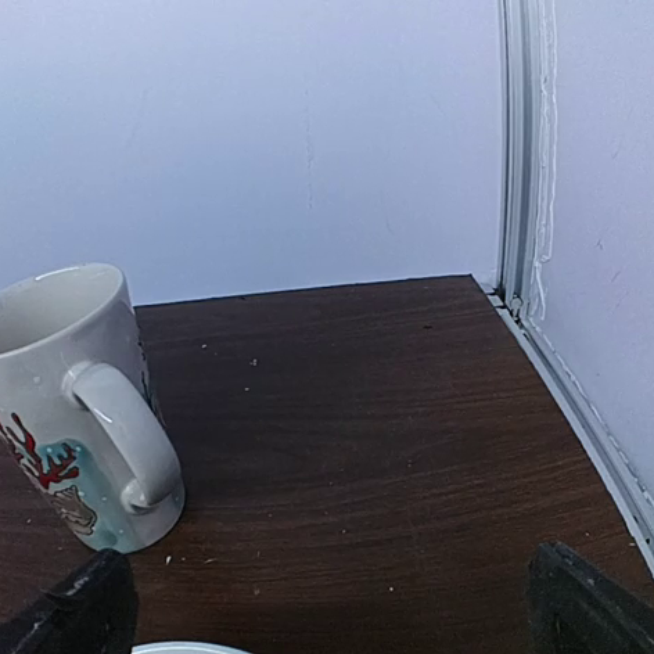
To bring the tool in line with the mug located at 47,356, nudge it left.
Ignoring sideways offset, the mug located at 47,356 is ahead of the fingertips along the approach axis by 7.5 cm.
